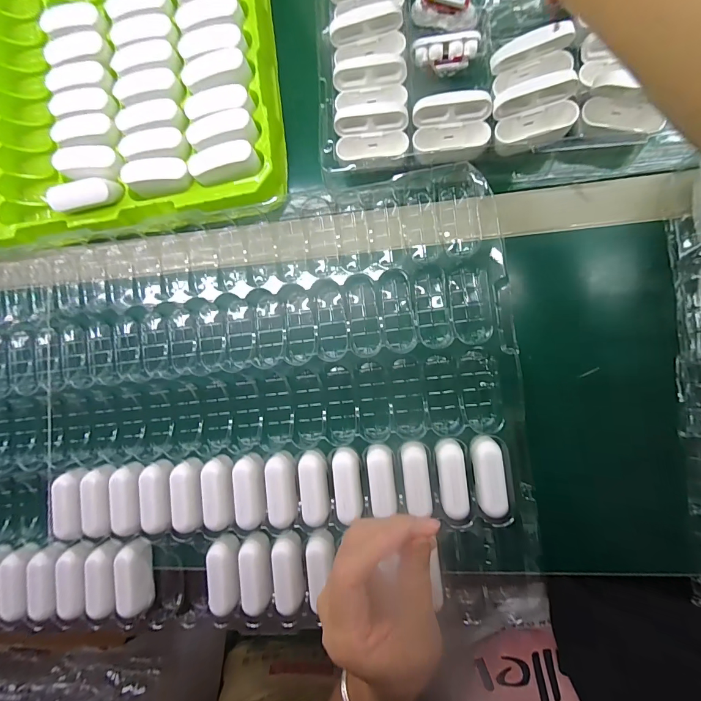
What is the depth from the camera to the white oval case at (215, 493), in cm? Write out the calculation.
Edge pixels: (216, 457), (218, 531)
Real size parallel to the image plane: about 6.8 cm
Size in the image = sqrt((218 - 216)^2 + (531 - 457)^2) = 74 px
Focal length: about 350 px
Depth = focal length * real size / size in the image = 350 * 6.8 / 74 = 32.2 cm
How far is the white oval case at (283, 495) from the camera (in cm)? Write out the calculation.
Edge pixels: (278, 453), (283, 529)
Real size parallel to the image plane: about 6.9 cm
Size in the image = sqrt((283 - 278)^2 + (529 - 453)^2) = 76 px
Depth = focal length * real size / size in the image = 350 * 6.9 / 76 = 31.8 cm
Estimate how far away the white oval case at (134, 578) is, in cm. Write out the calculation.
Edge pixels: (132, 540), (136, 616)
Real size parallel to the image plane: about 7.3 cm
Size in the image = sqrt((136 - 132)^2 + (616 - 540)^2) = 76 px
Depth = focal length * real size / size in the image = 350 * 7.3 / 76 = 33.6 cm
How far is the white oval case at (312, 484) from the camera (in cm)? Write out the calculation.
Edge pixels: (311, 450), (316, 527)
Real size parallel to the image plane: about 7.0 cm
Size in the image = sqrt((316 - 311)^2 + (527 - 450)^2) = 77 px
Depth = focal length * real size / size in the image = 350 * 7.0 / 77 = 31.8 cm
